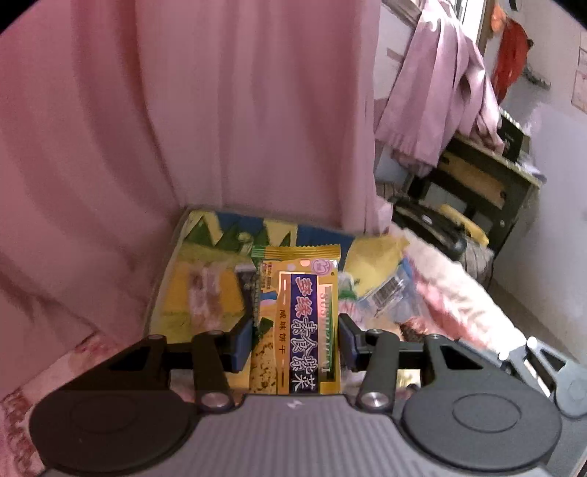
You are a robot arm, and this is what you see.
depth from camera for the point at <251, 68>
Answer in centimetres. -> 29.3 cm
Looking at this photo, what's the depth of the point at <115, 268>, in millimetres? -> 313 mm
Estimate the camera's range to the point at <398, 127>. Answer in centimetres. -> 59.1 cm
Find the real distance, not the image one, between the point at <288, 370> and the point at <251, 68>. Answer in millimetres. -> 347 mm
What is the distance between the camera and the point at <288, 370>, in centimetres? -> 13.3 cm
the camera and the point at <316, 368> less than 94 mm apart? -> No
